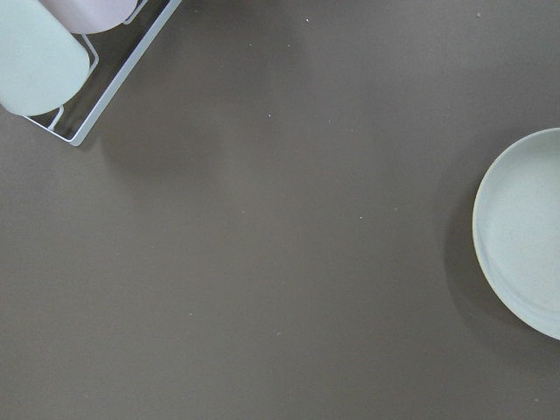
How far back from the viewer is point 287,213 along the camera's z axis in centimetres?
40.5

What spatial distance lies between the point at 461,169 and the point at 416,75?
0.111 meters

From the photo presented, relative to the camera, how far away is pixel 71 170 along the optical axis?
41.0cm

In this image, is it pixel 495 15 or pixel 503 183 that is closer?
pixel 503 183

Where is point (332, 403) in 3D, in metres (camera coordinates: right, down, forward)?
(0.048, 0.176, 0.374)

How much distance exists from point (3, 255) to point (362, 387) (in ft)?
1.199

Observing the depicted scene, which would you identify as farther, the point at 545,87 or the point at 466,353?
the point at 545,87

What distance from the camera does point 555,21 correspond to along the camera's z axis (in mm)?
446

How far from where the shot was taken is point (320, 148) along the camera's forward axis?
418 millimetres

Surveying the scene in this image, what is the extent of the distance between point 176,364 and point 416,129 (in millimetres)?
333

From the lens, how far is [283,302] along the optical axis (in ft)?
1.279

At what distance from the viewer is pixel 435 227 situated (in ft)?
1.327

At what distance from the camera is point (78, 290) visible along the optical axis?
38.9cm

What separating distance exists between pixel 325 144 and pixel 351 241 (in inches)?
4.06

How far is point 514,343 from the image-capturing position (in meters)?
0.385

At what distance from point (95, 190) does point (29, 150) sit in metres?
0.082

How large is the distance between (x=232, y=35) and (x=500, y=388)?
444 mm

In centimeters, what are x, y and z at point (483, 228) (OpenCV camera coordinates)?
(19.5, 1.6, 39.0)

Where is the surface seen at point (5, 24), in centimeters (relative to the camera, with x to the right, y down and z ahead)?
(-17.5, -11.9, 25.6)

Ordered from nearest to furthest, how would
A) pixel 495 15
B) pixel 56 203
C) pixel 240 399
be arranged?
pixel 240 399, pixel 56 203, pixel 495 15

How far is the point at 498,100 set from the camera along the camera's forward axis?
1.409 ft

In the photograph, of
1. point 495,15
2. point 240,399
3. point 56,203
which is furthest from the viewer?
point 495,15
